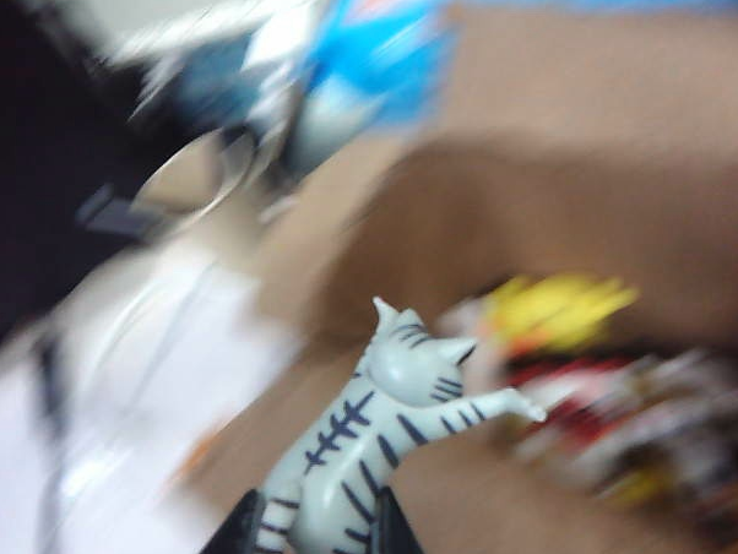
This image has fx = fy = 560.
Q: Taking depth into account, what's the distance between point (66, 473) and point (168, 324)? [centimetres] Leave out the unit.
A: 12.3
Q: Taking depth into account, what's the distance between point (53, 363) and point (666, 97)? [centimetres] Leave out the unit.
A: 47.2
Q: Taking depth into account, what's the distance between point (95, 345) and point (307, 283)? [centimetres] Leave out the unit.
A: 32.0
Q: distance from camera to point (666, 97)? [centimetres] Leave out the unit.
A: 17.8
Q: Pick the farther one: point (168, 324) or point (449, 234).
A: point (168, 324)
Q: Estimate how far from the lens point (307, 283) is. [centimetres] Leave out the unit.
A: 21.4
